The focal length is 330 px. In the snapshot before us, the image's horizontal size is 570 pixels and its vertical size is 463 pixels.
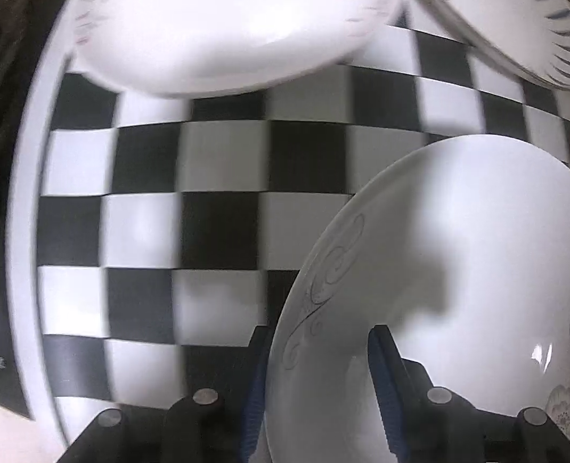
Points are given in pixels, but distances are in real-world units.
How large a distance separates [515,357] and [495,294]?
0.046 m

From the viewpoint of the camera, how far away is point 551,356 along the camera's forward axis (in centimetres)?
14.6

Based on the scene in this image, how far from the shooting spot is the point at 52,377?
0.542ft

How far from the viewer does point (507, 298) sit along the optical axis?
0.157 m

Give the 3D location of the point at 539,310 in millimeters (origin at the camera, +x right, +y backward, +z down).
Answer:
(157, -153, 48)

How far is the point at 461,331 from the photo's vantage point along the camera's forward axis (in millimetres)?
155

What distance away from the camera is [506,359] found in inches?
6.02

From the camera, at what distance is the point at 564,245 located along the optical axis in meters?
0.145

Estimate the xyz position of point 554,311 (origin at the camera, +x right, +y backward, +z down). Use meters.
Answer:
(0.170, -0.150, 0.049)

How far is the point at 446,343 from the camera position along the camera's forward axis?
0.153 m

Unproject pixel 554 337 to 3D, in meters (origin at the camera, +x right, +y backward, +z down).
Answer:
(0.171, -0.148, 0.067)

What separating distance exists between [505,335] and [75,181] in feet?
0.926

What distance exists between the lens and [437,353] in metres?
0.151

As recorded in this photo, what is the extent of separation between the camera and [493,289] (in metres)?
0.156
